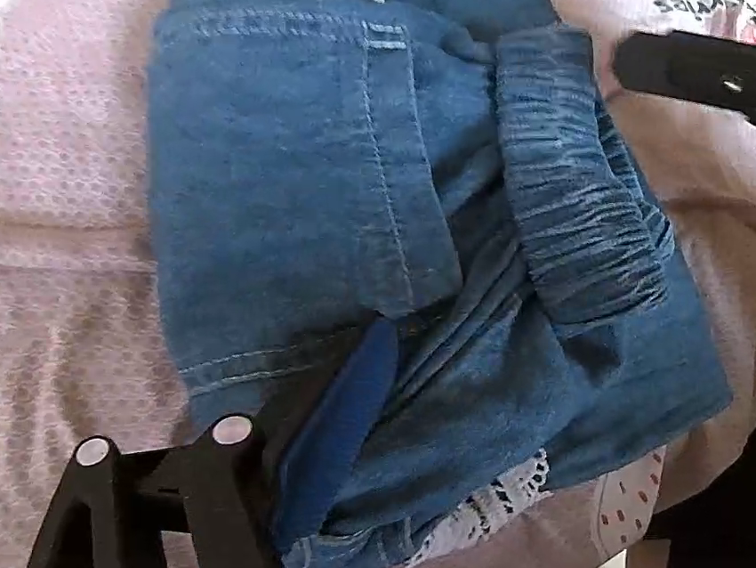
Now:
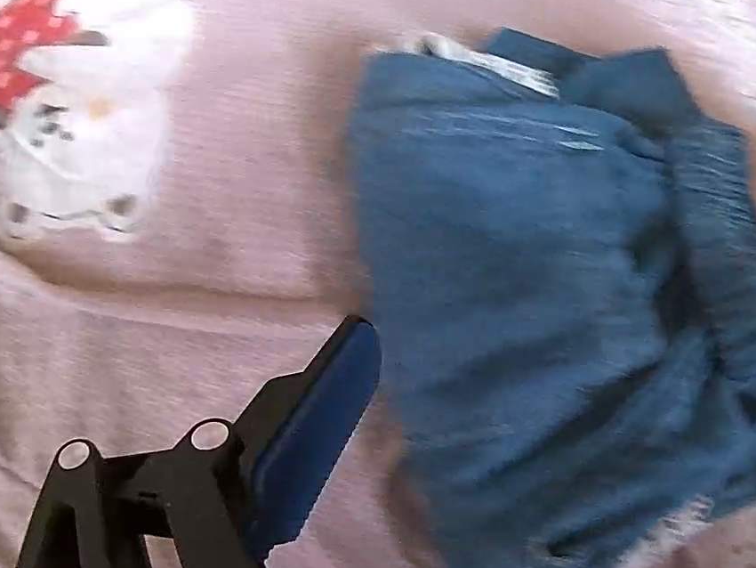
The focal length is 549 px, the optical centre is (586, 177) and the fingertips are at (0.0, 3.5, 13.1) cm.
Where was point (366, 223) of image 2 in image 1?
[152, 138]
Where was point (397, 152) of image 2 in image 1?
[184, 57]
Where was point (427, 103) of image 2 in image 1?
[223, 3]
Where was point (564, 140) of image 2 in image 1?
[369, 38]
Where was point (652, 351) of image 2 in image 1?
[445, 282]
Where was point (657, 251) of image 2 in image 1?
[471, 167]
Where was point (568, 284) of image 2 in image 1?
[355, 201]
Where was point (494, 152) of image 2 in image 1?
[289, 53]
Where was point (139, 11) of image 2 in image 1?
out of view
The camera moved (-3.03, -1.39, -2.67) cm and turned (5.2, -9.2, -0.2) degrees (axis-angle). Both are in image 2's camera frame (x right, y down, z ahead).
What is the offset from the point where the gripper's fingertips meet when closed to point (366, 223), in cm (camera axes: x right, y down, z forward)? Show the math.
In image 1: (152, 138)
Lens distortion: too large to triangulate
Depth by eye ≈ 16.0 cm
Right of the camera ≈ -6.8 cm
Down from the camera ≈ 1.4 cm
Offset = (right, down, depth) − fingertips = (-6.8, 1.4, 16.0) − (0.0, 3.5, 13.1) = (-6.8, -2.1, 2.9) cm
If I closed now, would that point be between the fingertips? no
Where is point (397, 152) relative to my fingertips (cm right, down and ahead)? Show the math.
In image 1: (184, 57)
Lens distortion: too large to triangulate
Depth by eye ≈ 16.7 cm
Right of the camera ≈ -6.0 cm
Down from the camera ≈ -0.8 cm
Offset = (right, down, depth) − fingertips = (-6.0, -0.8, 16.7) − (0.0, 3.5, 13.1) = (-6.0, -4.3, 3.6) cm
If I closed now, would that point be between the fingertips? no
